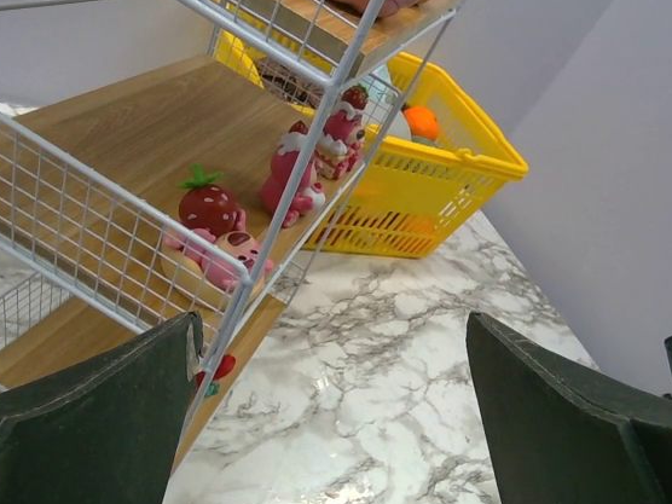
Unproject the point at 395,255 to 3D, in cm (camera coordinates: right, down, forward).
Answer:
(10.4, 0.7, 81.7)

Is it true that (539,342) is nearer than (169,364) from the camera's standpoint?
No

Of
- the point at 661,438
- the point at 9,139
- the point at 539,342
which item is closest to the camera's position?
the point at 661,438

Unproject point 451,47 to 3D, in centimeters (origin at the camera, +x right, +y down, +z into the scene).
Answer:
(21.7, -38.3, 88.6)

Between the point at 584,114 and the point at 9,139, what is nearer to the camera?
the point at 9,139

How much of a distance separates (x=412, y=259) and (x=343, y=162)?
1.533 feet

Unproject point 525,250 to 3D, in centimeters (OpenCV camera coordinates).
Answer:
(43.3, -0.3, 106.6)

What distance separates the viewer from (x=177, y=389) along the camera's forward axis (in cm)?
13.1

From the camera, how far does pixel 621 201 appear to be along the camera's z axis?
2.939ft

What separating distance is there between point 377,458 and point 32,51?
69.3 centimetres

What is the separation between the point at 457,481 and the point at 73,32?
768mm

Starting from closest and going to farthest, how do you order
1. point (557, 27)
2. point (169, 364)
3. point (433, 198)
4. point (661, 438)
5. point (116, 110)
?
point (661, 438), point (169, 364), point (116, 110), point (433, 198), point (557, 27)

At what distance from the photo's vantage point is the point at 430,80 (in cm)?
89.1

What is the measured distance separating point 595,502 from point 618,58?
107.9cm

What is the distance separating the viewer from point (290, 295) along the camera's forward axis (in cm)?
65.0

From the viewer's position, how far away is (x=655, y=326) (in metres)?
0.83

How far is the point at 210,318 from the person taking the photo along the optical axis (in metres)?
0.26

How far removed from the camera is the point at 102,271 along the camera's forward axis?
9.88 inches

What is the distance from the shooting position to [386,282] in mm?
766

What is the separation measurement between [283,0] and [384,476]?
1.643ft

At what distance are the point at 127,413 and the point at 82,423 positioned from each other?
0.055 ft

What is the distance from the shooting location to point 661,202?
83.7 cm

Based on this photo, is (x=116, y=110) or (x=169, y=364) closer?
(x=169, y=364)
